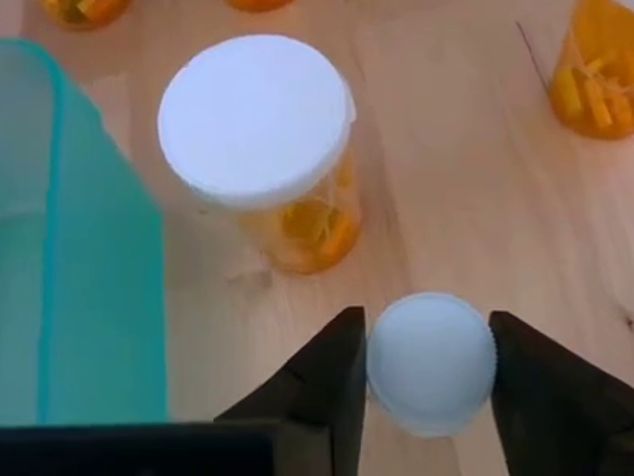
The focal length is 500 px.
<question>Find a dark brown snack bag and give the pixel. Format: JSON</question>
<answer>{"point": null}</answer>
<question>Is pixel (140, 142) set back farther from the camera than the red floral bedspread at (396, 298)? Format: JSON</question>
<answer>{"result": null}</answer>
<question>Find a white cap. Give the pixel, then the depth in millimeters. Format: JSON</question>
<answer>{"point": [429, 363], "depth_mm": 91}</answer>
